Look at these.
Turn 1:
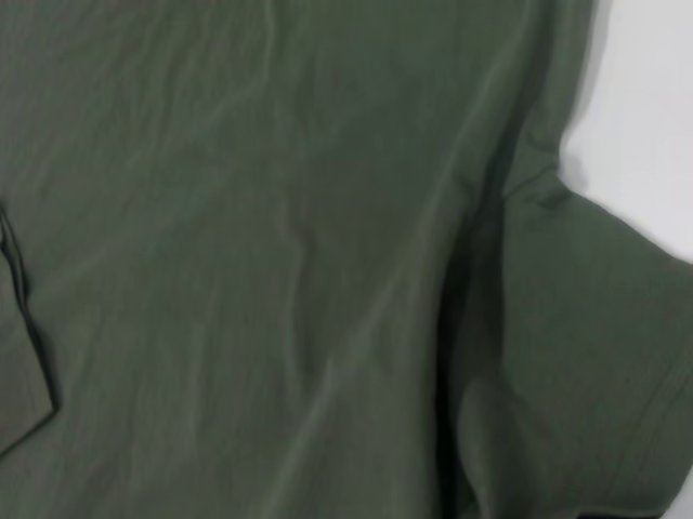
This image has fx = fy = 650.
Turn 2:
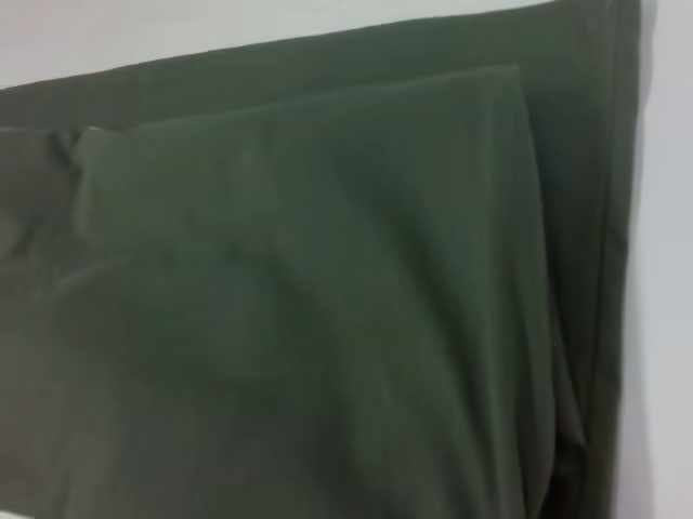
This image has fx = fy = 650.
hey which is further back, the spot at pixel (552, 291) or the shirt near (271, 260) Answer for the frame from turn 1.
My answer is the shirt near (271, 260).
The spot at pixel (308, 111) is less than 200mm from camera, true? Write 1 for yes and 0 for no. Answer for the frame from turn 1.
0
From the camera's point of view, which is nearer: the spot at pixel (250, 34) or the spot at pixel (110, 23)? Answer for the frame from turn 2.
the spot at pixel (250, 34)
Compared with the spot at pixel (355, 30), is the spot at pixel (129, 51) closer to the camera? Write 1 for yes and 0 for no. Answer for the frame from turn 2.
0
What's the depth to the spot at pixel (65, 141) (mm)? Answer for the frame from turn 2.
Estimated at 408mm.
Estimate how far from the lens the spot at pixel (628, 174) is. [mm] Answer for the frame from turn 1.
Maybe 243mm.
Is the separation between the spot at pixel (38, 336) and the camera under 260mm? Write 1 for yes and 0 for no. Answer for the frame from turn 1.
0
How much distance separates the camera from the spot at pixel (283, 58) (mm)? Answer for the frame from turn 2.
Close to 366mm.
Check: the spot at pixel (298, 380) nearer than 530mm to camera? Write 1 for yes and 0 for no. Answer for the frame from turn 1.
1
